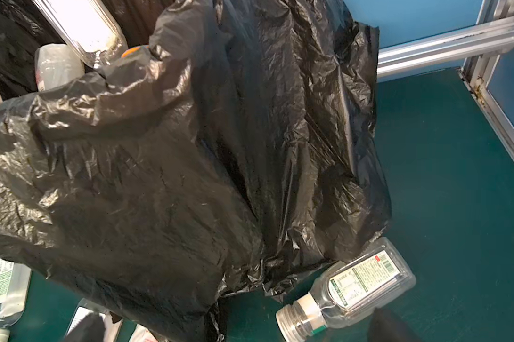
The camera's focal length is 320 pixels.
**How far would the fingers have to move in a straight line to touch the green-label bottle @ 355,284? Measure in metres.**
Estimated at 0.322 metres.

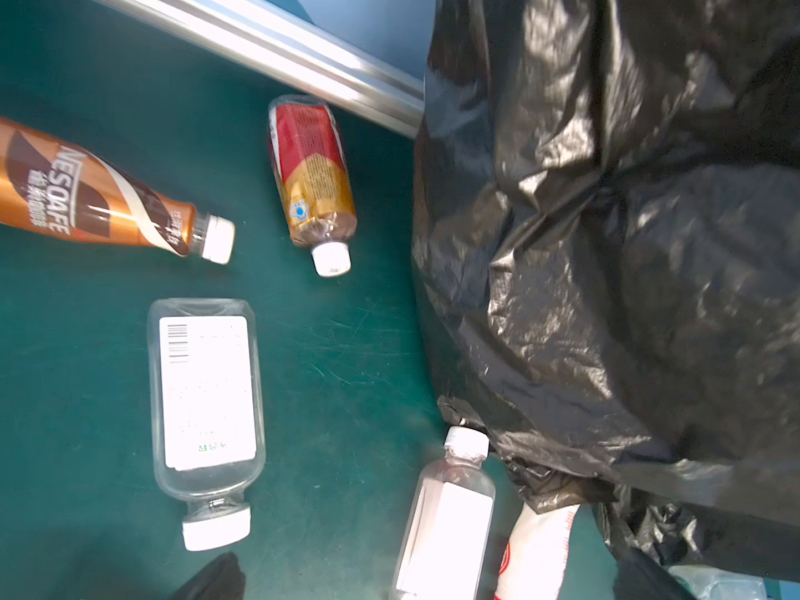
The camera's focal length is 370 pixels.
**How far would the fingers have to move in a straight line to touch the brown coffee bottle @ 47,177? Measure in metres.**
Estimated at 0.295 metres.

